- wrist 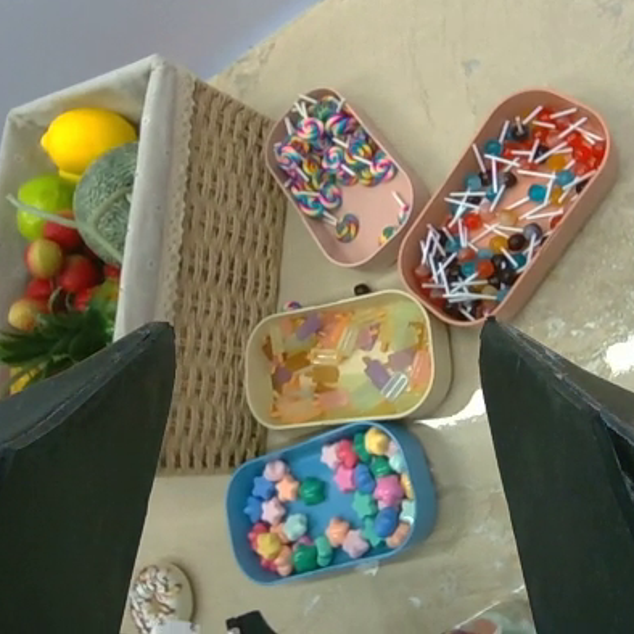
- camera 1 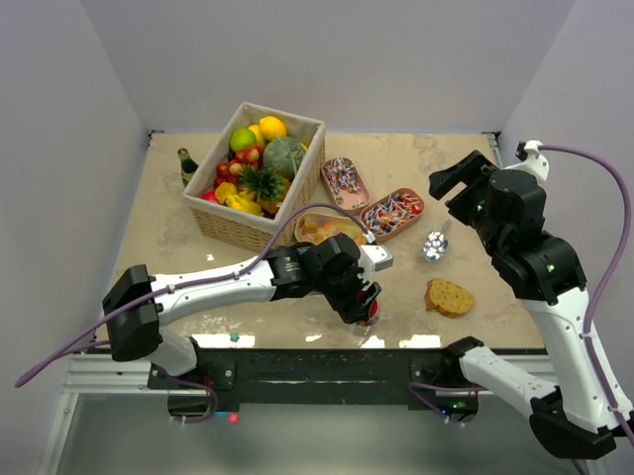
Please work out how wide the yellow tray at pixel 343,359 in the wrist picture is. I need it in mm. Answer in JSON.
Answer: {"value_mm": 102}
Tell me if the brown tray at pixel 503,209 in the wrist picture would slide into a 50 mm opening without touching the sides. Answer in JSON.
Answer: {"value": false}
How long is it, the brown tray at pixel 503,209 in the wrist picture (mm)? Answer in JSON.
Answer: {"value_mm": 190}
